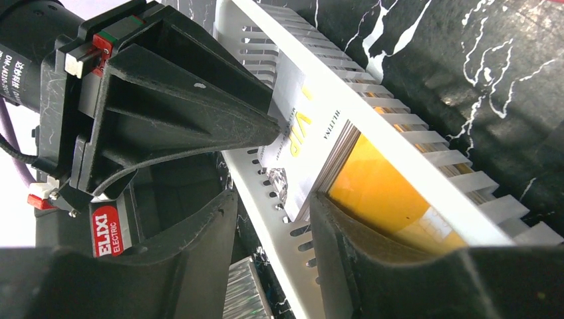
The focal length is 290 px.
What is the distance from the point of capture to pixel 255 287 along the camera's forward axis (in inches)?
11.04

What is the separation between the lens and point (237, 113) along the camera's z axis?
5.36 inches

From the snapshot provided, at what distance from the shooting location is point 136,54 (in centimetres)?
12.1

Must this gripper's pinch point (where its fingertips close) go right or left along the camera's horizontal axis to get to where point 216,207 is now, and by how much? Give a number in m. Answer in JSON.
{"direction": "left", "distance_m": 0.021}

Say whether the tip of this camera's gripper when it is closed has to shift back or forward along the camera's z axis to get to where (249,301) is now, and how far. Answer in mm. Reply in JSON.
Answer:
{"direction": "forward", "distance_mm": 124}

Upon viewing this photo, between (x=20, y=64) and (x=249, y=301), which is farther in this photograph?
(x=249, y=301)

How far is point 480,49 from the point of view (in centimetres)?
8.7

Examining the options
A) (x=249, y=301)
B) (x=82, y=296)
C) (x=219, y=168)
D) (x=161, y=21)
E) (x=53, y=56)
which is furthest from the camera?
(x=219, y=168)

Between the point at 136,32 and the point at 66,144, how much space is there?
0.071m

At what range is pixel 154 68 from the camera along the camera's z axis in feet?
0.402

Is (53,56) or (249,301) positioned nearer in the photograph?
(53,56)

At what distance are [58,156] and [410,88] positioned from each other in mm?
175

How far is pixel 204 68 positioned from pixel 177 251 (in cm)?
11.6

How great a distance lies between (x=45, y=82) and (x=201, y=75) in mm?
71

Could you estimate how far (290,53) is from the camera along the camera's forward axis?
0.334 ft

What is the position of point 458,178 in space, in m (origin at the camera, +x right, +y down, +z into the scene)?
(0.049, 0.004, 0.076)

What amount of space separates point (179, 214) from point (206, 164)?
0.084 meters

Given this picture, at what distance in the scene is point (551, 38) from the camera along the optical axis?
0.072 metres

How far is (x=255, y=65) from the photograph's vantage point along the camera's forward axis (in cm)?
18.7

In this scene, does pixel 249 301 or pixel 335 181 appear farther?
pixel 249 301

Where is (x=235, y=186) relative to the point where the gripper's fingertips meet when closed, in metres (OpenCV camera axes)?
(-0.047, 0.011, 0.189)

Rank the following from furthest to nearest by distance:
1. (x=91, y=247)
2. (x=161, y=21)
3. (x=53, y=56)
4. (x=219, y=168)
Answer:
1. (x=219, y=168)
2. (x=91, y=247)
3. (x=161, y=21)
4. (x=53, y=56)

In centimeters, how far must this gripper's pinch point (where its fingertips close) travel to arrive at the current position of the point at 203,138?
4.7

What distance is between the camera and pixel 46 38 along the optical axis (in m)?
0.134

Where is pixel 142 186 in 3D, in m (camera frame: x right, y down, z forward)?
(-0.155, 0.028, 0.331)

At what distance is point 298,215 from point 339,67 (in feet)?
0.256

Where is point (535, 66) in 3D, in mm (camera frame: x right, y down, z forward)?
(69, -26, 76)
